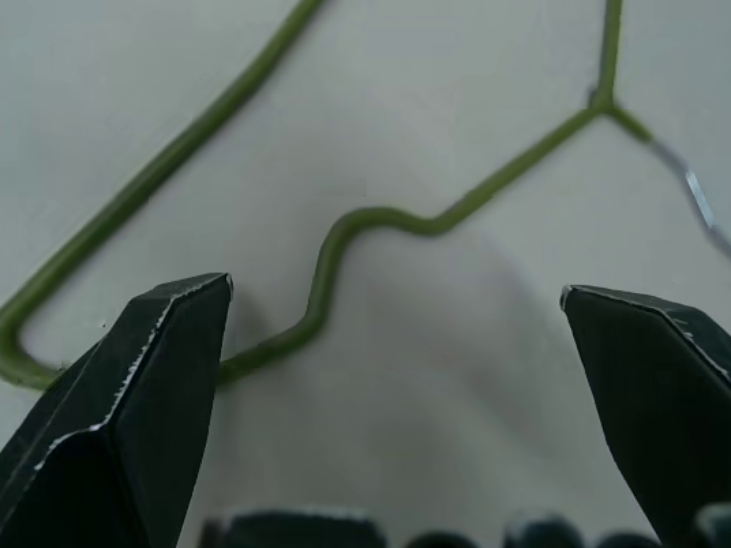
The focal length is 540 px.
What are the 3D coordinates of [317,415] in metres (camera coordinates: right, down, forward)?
(-0.010, 0.030, 0.115)

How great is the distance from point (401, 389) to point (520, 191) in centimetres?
6.8

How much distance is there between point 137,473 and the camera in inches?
2.40

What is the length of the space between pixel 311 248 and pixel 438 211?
0.037 metres

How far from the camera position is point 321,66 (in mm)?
138

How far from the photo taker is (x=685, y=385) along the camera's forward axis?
0.068 m

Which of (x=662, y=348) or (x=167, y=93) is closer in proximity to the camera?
(x=662, y=348)

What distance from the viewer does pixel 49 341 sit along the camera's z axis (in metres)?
0.103

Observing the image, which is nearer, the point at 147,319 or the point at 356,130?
the point at 147,319

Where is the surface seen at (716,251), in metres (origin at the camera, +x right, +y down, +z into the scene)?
(0.117, -0.007, 0.178)

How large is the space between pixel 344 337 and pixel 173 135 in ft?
0.196

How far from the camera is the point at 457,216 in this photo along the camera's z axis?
5.61 inches

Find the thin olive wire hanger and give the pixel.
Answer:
(327, 269)

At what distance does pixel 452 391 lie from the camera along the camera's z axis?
128 millimetres

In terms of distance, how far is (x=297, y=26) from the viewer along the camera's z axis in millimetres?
139

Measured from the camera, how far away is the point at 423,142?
0.144m

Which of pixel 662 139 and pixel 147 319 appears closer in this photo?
pixel 147 319
